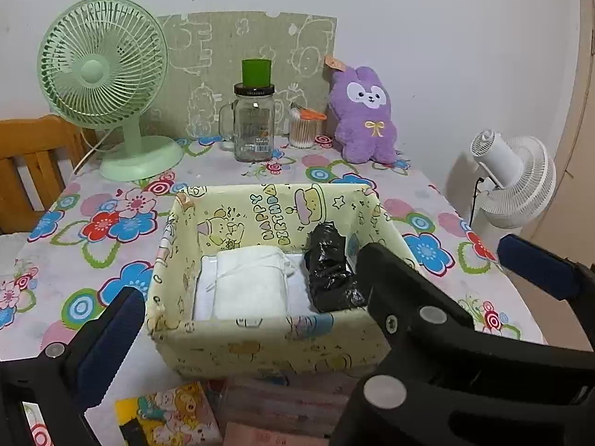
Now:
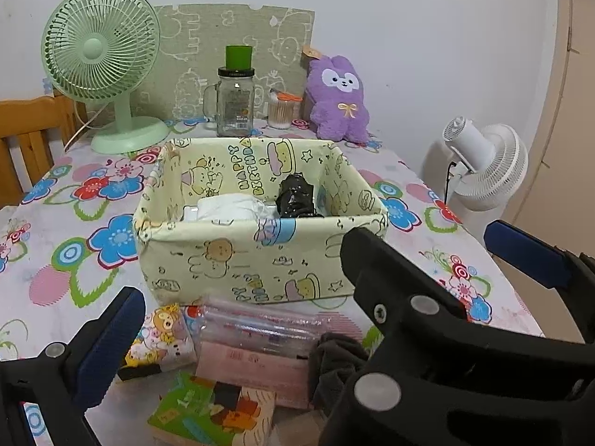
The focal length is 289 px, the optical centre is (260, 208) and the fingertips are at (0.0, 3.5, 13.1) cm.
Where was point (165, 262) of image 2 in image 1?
[184, 355]
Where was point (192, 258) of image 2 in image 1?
[215, 352]
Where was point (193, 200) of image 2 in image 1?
[212, 251]
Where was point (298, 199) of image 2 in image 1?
[329, 255]
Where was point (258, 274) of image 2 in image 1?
[287, 360]
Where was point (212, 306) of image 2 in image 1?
[237, 387]
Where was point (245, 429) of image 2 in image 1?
out of view
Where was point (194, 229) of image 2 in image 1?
[216, 332]
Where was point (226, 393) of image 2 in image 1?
out of view
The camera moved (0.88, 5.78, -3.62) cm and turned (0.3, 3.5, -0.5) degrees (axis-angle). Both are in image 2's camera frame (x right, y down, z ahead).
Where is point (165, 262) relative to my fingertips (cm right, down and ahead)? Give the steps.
Match in image 1: (184, 355)
Lens distortion: too large to triangulate
Estimated depth: about 20.0 cm
Right of the camera: about -6.9 cm
Down from the camera: about 4.0 cm
Offset = (right, down, depth) - fingertips = (-6.9, 4.0, 20.0) - (0.0, 3.5, 13.1) = (-6.9, 0.5, 6.9) cm
Between the fingers? no
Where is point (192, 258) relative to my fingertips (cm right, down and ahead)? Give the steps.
Match in image 1: (215, 352)
Lens distortion: too large to triangulate
Estimated depth: about 20.3 cm
Right of the camera: about -4.9 cm
Down from the camera: about 3.6 cm
Offset = (right, down, depth) - fingertips = (-4.9, 3.6, 20.3) - (0.0, 3.5, 13.1) = (-4.9, 0.1, 7.2) cm
Between the fingers? no
